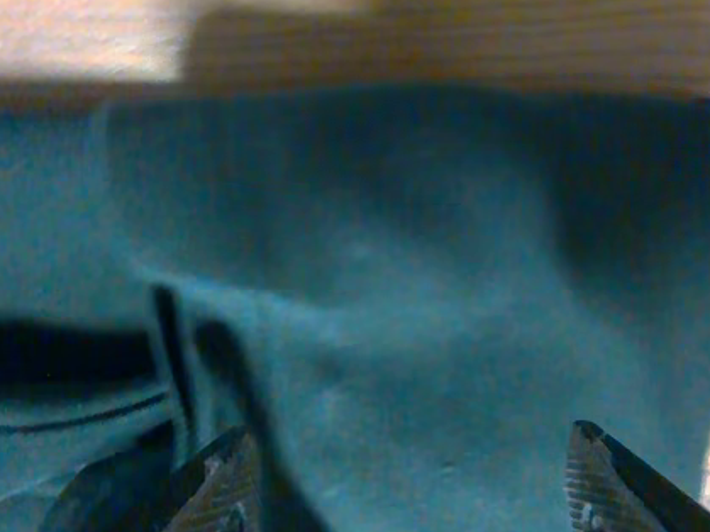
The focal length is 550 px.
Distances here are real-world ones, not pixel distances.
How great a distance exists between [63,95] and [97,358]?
0.234 feet

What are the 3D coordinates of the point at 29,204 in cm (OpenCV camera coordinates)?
(-8.4, -1.6, 15.0)

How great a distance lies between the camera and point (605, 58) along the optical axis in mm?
129

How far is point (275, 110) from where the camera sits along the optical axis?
0.453 feet

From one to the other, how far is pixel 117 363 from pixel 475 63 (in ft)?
0.42

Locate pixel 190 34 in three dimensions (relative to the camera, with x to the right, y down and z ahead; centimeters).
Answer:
(-3.8, -5.5, 13.4)

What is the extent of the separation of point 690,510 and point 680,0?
4.62 inches

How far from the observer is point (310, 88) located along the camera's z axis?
13.7cm

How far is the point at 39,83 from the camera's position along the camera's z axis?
14.1cm

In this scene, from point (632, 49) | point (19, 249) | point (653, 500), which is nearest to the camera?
point (653, 500)

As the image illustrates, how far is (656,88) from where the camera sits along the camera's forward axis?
13.0 cm

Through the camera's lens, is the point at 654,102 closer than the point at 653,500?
No

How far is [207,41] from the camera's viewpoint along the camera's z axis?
0.440 feet

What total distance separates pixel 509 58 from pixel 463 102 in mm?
15

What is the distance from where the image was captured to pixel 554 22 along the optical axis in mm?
127

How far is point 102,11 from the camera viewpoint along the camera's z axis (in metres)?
0.13

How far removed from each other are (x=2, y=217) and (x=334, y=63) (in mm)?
96

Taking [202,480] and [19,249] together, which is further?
[19,249]

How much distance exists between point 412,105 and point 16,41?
0.10 m

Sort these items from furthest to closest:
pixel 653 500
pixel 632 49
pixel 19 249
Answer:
1. pixel 19 249
2. pixel 632 49
3. pixel 653 500

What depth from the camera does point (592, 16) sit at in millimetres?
125

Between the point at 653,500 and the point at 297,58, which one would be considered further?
the point at 297,58

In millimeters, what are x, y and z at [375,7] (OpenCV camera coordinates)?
(5, -61, 129)
